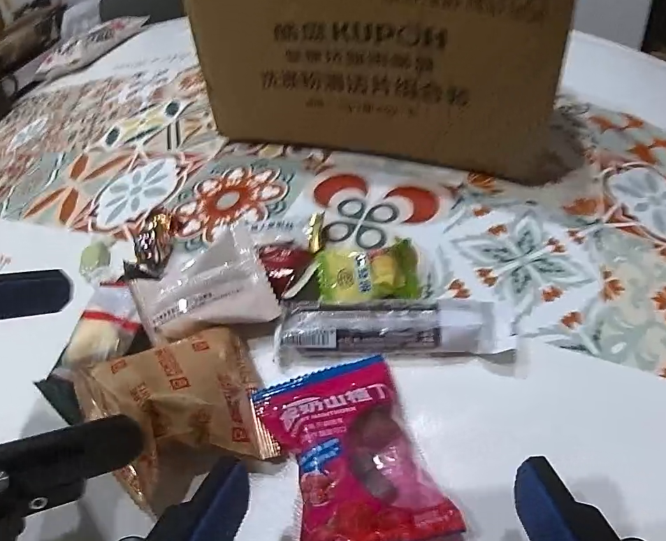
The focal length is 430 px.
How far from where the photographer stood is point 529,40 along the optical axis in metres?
0.183

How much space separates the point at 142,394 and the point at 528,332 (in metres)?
0.168

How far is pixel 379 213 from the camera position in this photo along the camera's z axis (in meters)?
0.249

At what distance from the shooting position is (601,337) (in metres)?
0.178

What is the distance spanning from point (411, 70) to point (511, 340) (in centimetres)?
15.8

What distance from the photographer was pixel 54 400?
184 mm

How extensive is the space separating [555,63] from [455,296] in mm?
137

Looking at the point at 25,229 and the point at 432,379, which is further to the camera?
the point at 25,229

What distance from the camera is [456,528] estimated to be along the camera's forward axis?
121 millimetres

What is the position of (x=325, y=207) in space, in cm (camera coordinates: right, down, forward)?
(-0.5, -3.8, 25.8)

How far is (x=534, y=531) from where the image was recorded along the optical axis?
0.085 metres

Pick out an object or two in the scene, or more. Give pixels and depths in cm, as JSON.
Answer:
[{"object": "pink hawthorn pouch", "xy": [368, 485], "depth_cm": 12.8}, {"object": "table", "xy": [621, 421], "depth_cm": 14.9}]

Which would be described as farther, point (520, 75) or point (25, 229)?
point (25, 229)

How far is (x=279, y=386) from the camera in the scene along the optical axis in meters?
0.167

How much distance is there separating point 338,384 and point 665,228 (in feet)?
0.776

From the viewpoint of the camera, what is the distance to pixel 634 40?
0.986 metres

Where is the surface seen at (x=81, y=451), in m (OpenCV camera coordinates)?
(-0.068, 0.044, 0.092)

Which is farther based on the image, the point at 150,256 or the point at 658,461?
the point at 150,256
